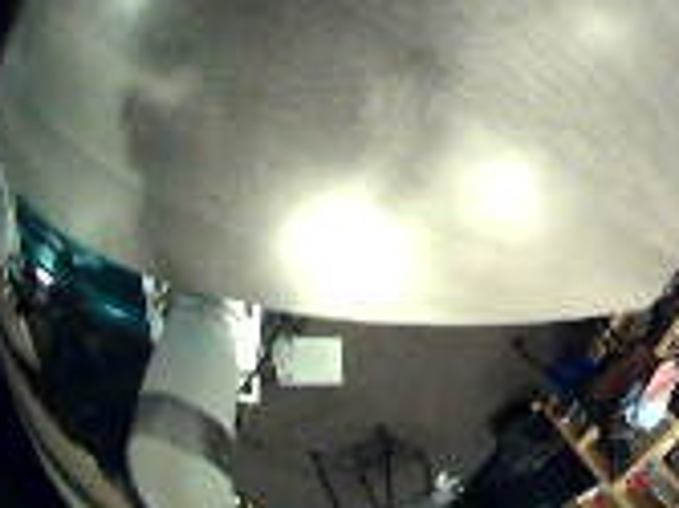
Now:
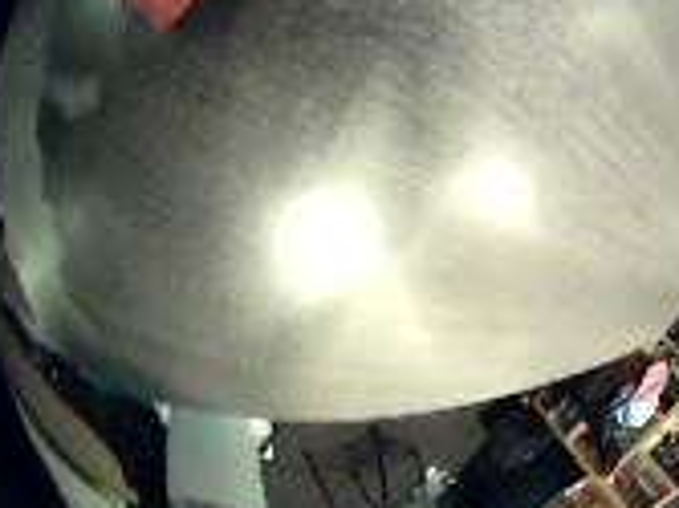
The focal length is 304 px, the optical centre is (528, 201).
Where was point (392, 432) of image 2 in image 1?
[399, 433]
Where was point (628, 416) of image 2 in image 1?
[637, 417]
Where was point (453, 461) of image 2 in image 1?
[463, 469]
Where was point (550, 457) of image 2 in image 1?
[561, 463]
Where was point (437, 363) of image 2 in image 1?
[400, 260]
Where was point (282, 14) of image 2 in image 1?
out of view
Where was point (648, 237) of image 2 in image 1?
[607, 169]
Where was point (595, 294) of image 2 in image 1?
[557, 220]
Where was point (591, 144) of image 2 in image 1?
[527, 61]
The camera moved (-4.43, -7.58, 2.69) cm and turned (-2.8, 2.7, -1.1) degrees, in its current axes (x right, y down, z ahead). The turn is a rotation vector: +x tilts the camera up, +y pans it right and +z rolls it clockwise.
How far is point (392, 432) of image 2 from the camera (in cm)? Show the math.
Match in image 1: (399, 433)
Lens distortion: too large to triangulate
Estimated depth ~ 136.6 cm
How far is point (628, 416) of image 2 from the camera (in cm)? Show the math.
Match in image 1: (637, 417)
Lens distortion: too large to triangulate
Estimated depth ~ 117.0 cm
